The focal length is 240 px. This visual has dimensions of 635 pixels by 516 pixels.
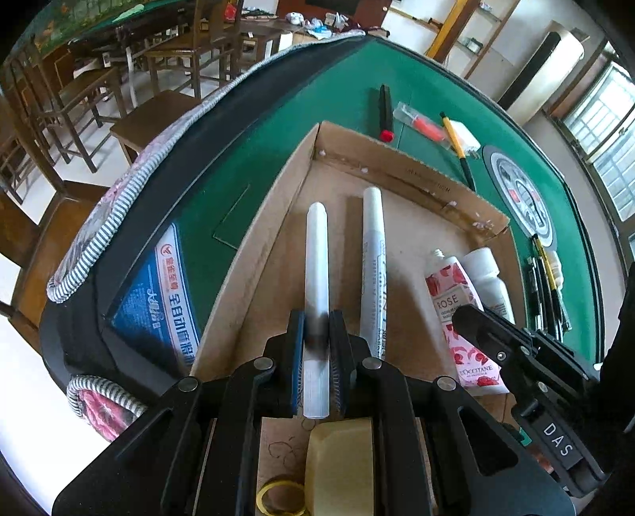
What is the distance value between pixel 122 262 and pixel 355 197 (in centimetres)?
17.3

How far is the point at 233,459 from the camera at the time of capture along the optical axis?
1.53 inches

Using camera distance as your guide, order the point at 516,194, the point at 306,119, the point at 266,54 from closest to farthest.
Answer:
the point at 306,119
the point at 516,194
the point at 266,54

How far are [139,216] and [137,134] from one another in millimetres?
621

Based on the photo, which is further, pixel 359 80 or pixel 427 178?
pixel 359 80

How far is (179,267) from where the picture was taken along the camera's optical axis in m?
0.138

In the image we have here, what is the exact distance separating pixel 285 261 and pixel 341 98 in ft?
0.763

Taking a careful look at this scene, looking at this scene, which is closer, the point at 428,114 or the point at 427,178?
the point at 427,178

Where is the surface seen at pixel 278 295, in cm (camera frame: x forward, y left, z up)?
(13.8, 2.0, -1.9)

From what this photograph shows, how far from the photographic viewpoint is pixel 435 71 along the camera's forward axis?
0.454m

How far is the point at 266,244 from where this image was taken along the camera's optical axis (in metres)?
0.136

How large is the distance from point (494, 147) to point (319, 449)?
0.515 meters

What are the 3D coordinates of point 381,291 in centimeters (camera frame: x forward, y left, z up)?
(13.6, -3.9, -1.7)

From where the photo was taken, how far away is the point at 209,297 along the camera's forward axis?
136mm

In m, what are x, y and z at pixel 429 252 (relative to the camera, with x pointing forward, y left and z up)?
(0.179, -0.091, 0.007)

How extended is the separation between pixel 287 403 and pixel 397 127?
300 millimetres

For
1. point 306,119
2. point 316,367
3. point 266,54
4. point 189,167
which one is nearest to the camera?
point 316,367

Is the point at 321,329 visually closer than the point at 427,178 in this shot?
Yes

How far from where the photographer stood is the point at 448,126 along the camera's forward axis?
25.6 centimetres

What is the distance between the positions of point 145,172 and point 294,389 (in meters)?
0.174

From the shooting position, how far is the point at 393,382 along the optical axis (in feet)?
0.215

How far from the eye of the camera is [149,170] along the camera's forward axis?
0.143 metres

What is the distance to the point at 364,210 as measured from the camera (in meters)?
0.166
